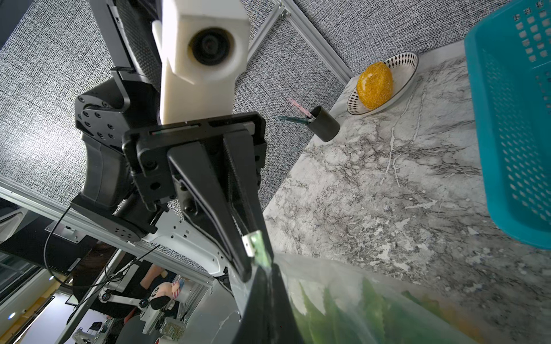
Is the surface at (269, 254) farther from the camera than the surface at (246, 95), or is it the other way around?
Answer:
the surface at (246, 95)
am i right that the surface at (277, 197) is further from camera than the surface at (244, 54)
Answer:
yes
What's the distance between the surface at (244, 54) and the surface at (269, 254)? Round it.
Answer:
10 cm
